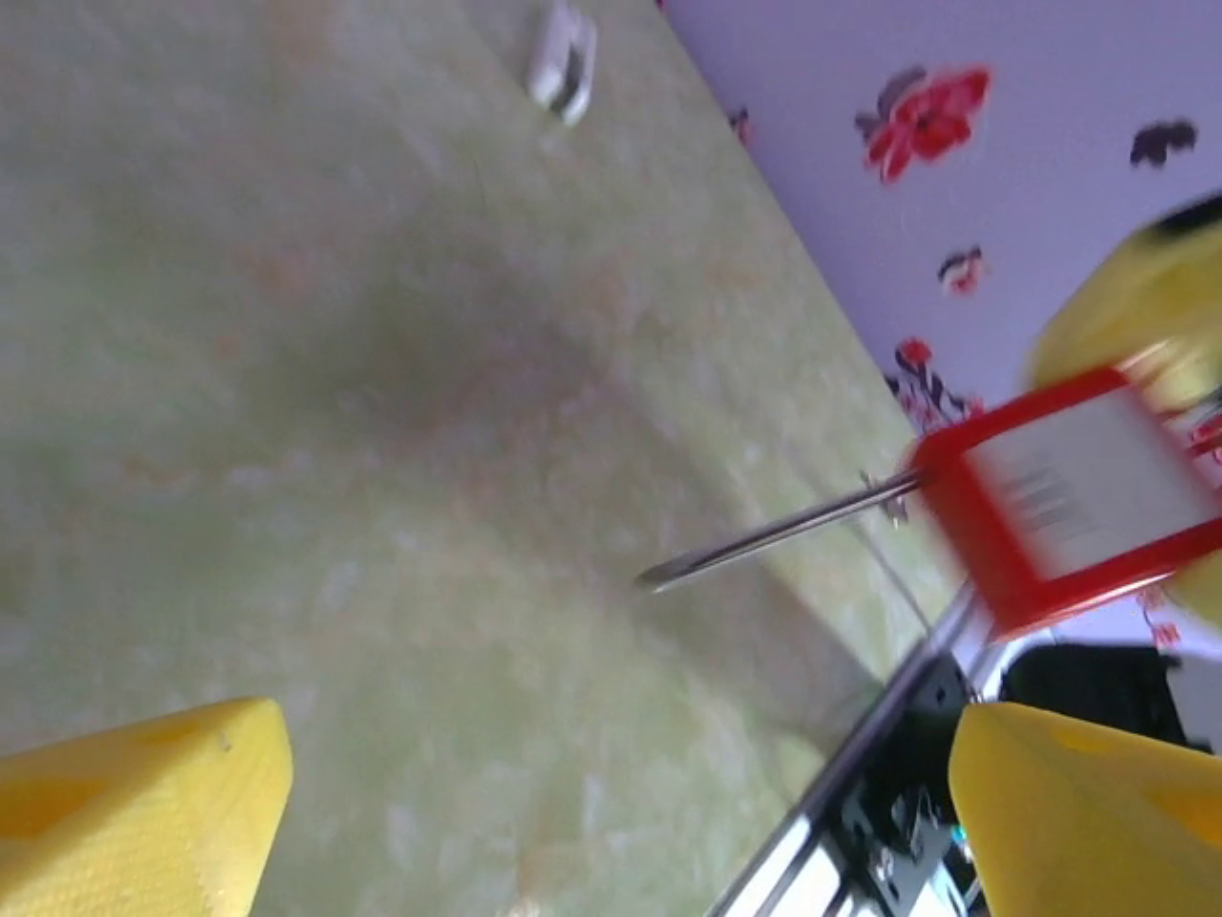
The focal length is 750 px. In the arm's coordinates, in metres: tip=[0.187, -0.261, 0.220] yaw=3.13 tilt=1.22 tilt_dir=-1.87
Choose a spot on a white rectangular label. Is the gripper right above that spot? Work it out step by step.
White rectangular label: pixel (1089, 486)
Going straight down, the gripper lands at: (208, 854)
Error right in the picture ≈ 0.072 m
Error up in the picture ≈ 0.040 m
Picture right, in the arm's axes = (cos(yaw), sin(yaw)) = (cos(3.13), sin(3.13)) = (-1.000, 0.012)
Picture up, in the arm's axes = (-sin(yaw), cos(yaw)) = (-0.012, -1.000)
Move = error right * picture right + error up * picture up = 0.072 * (-1.000, 0.012) + 0.040 * (-0.012, -1.000) = (-0.072, -0.039) m
Target = tip + move = (0.187, -0.261) + (-0.072, -0.039) = (0.115, -0.300) m
Distance to move = sqrt((-0.072)^2 + (-0.039)^2) = 0.082 m
Lined up (within 0.02 m)? 0.082 >= 0.02, so no
